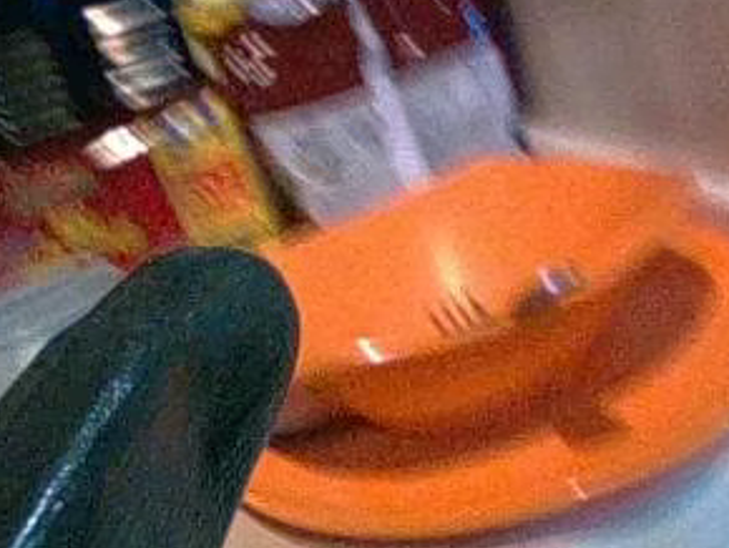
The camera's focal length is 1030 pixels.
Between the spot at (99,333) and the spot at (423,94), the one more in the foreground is the spot at (99,333).
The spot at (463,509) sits 289 millimetres from the camera.
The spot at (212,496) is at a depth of 89 millimetres.
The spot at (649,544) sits 279 millimetres from the camera.
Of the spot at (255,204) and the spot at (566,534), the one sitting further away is the spot at (255,204).
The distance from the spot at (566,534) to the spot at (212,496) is 209 millimetres.
